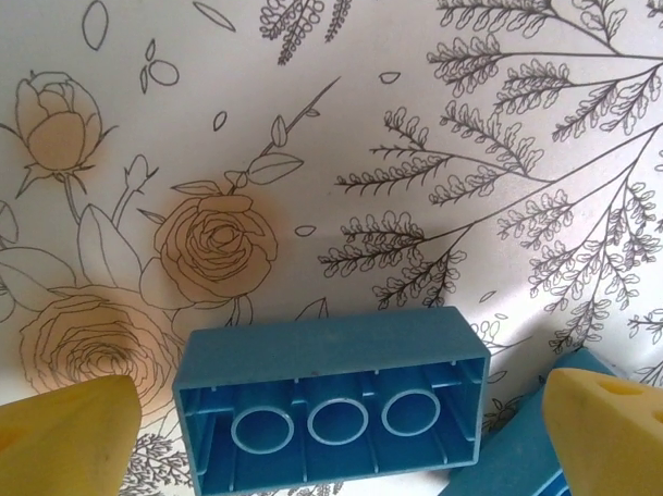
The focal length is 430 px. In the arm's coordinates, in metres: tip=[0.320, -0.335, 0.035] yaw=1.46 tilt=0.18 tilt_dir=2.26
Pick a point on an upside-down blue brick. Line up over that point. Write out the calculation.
Upside-down blue brick: pixel (329, 410)
Spot straight below the gripper: (340, 391)
Error right in the picture ≈ -0.003 m
Error up in the picture ≈ -0.004 m
Picture right, in the arm's axes = (cos(yaw), sin(yaw)) = (cos(1.46), sin(1.46)) = (0.111, 0.994)
Picture up, in the arm's axes = (-sin(yaw), cos(yaw)) = (-0.994, 0.111)
Move = error right × picture right + error up × picture up = -0.003 × (0.111, 0.994) + (-0.004) × (-0.994, 0.111) = (0.004, -0.003) m
New position = tip + move = (0.320, -0.335) + (0.004, -0.003) = (0.324, -0.338) m
Distance to move = √(0.004² + (-0.003)²) = 0.005 m
Lined up to begin with (within 0.02 m)? 0.005 < 0.02, so yes
